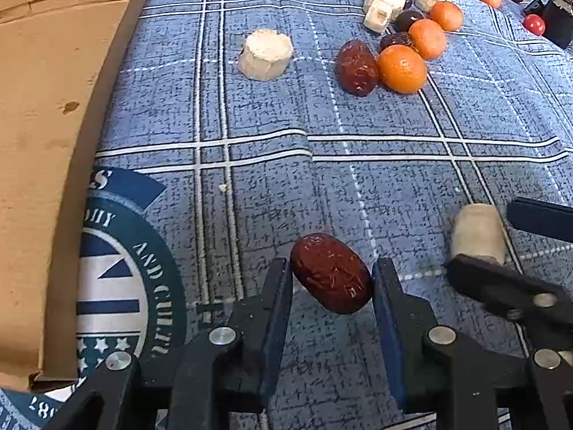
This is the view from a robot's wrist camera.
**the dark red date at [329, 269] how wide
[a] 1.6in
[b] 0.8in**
[b]

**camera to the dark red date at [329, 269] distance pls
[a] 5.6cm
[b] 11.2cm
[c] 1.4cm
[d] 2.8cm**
[b]

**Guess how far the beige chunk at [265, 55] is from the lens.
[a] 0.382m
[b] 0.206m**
[b]

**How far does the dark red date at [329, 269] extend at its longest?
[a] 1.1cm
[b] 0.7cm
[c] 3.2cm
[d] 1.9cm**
[c]

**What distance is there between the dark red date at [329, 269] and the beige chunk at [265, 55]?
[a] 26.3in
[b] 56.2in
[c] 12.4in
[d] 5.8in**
[d]

